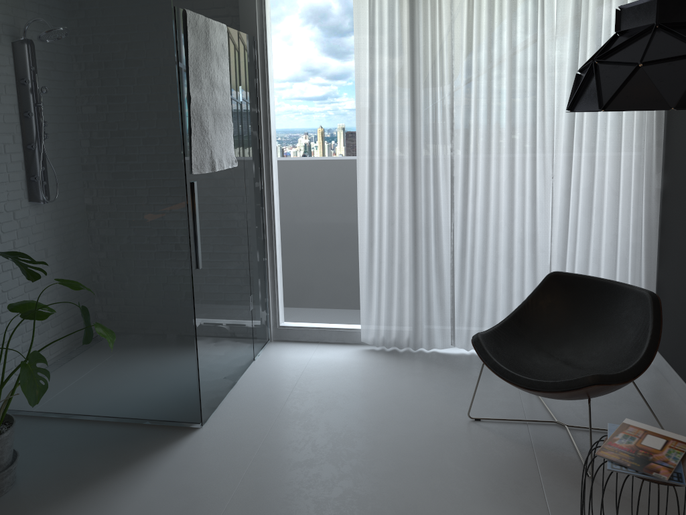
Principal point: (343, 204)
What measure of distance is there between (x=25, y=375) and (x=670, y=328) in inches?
131

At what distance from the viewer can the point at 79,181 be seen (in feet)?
9.76

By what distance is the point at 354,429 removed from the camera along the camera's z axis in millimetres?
3003

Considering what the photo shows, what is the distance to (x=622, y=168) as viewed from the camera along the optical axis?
3.61 metres

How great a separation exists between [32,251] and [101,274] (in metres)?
0.40

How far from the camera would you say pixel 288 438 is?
293 cm

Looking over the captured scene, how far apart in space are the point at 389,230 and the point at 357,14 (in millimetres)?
1383

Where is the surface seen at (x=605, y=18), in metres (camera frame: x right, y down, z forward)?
(1.55, -1.09, 3.48)

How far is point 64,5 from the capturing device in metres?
2.85

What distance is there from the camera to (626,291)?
300 cm

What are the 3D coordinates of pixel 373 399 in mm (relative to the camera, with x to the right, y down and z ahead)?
(171, 1090, 3315)

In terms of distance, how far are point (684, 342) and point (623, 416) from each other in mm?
553

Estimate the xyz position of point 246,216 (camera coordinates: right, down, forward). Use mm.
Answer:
(-610, 77, 3729)

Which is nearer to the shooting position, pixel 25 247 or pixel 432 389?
pixel 25 247

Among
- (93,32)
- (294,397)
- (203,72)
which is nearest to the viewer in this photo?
(93,32)

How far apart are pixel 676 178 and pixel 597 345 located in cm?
108

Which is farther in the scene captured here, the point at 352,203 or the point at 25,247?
the point at 352,203

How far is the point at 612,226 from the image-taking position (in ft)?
11.9

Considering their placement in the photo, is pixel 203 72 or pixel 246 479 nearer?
pixel 246 479

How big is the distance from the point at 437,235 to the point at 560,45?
1364mm

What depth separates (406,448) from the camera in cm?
282

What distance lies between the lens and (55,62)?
9.51ft

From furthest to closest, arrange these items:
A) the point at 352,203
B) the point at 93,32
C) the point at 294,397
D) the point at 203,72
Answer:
the point at 352,203
the point at 294,397
the point at 203,72
the point at 93,32
